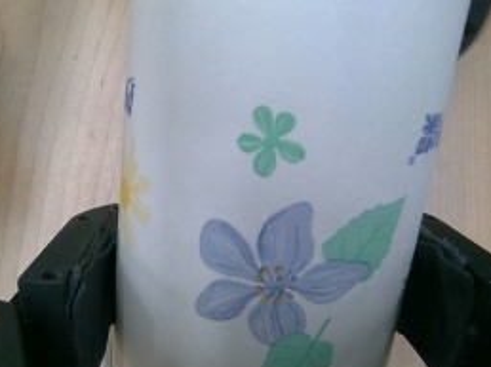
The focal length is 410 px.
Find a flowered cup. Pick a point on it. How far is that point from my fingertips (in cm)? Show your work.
Where the fingertips would meet: at (242, 255), depth ≈ 11.4 cm
Flowered cup: at (286, 92), depth ≈ 5.7 cm
Ahead = object depth - fingertip depth = 5.7 - 11.4 = -5.7 cm
Right of the fingertips ≈ 0.1 cm
Down from the fingertips ≈ -2.6 cm
Distance = √(ahead² + right² + down²) = √((-5.7)² + 0.1² + (-2.6)²) = 6.3 cm
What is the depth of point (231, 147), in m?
0.060
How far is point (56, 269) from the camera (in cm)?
7.4
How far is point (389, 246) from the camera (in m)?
0.069
